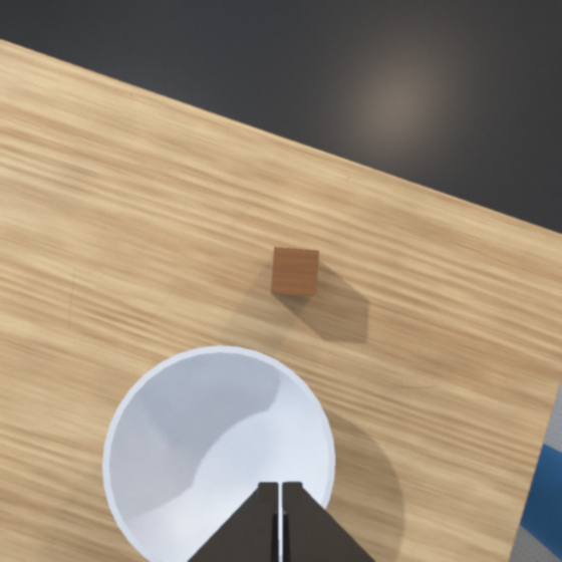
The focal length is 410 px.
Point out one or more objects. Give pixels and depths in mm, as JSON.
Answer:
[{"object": "bowl", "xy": [210, 447], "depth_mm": 215}, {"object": "cube", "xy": [294, 271], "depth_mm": 203}]

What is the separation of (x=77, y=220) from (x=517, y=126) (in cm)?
106.4

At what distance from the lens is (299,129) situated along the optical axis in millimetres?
964

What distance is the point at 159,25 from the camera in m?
0.967

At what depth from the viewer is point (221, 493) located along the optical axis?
0.214m

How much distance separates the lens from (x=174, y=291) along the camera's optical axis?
0.732 ft

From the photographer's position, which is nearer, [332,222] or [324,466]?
[324,466]

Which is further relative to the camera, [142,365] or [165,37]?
[165,37]

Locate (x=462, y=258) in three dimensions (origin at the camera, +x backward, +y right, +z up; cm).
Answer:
(-22.9, 10.0, 1.2)

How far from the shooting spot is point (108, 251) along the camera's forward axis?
0.223m

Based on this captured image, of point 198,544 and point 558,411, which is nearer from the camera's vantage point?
point 198,544

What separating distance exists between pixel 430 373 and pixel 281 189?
0.129 m

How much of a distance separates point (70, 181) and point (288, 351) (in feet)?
0.492

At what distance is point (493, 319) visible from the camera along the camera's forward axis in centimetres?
22.8

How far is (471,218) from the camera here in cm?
23.0

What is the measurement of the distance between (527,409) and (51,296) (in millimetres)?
264

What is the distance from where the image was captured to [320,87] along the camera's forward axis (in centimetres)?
97.1

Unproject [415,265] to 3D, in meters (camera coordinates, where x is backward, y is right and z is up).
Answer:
(-0.228, 0.074, 0.009)
